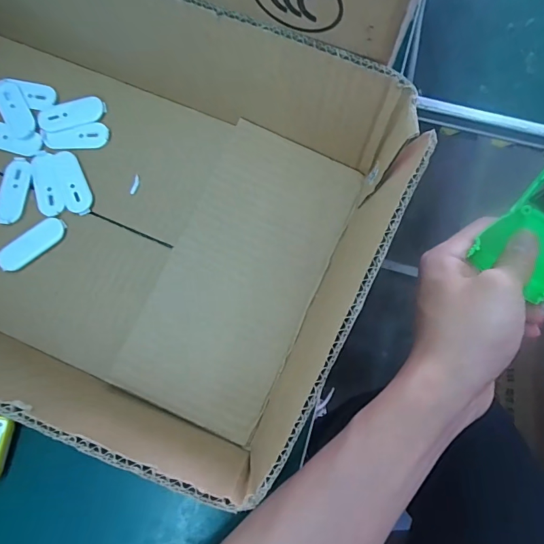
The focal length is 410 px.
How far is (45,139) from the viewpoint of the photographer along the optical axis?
305 mm

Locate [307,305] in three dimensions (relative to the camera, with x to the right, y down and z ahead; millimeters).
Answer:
(23, 22, 270)

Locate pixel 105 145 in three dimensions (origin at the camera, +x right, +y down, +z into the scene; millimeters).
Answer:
(-122, -92, 302)

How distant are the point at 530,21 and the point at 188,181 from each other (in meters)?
0.334

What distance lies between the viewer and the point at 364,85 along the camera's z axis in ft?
0.720

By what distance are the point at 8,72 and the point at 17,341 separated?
0.685ft

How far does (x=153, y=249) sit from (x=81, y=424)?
0.123 meters

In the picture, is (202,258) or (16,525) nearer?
(202,258)

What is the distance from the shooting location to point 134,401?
25.2 centimetres

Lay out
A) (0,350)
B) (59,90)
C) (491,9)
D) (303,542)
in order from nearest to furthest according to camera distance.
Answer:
(303,542)
(0,350)
(59,90)
(491,9)

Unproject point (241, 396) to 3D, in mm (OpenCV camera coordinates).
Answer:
(-19, 78, 259)

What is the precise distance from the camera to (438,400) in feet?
0.720

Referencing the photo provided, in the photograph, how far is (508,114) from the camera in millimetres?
341

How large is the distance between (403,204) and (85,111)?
24.3 centimetres

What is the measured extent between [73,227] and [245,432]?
185 millimetres

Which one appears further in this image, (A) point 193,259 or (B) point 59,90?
(B) point 59,90

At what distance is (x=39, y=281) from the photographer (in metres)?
0.289

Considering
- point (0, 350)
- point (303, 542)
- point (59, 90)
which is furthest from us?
point (59, 90)

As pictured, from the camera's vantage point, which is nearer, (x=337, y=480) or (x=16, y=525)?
(x=337, y=480)

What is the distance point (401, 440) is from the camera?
0.216 m

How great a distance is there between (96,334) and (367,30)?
232 mm

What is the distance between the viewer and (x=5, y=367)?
229 mm

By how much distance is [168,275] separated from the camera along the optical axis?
270mm
